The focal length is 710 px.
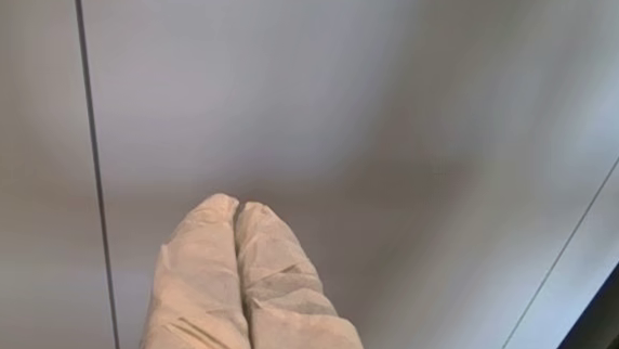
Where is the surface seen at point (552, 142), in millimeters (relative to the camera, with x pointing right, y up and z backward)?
(199, 24, -655)

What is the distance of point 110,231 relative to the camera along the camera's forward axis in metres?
0.631

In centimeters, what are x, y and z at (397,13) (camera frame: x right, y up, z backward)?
(5.7, 11.2, -53.8)

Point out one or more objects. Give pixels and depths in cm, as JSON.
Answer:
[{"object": "cabinet doors", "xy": [84, 137], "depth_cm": 55.2}]

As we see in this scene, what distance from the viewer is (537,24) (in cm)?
56.9

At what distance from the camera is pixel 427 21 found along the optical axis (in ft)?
1.796

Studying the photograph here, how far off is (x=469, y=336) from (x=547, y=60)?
1.223ft

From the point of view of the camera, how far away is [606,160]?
2.243 feet

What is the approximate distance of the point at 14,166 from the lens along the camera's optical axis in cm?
55.8

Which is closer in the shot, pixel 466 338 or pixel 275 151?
pixel 275 151

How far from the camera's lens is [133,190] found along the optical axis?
603 millimetres

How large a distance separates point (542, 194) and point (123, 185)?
0.382 metres

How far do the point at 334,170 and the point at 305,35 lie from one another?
140 mm

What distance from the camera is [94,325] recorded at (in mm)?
723

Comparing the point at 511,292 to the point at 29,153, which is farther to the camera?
the point at 511,292

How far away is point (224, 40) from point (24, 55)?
0.145m

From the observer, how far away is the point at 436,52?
1.860 ft
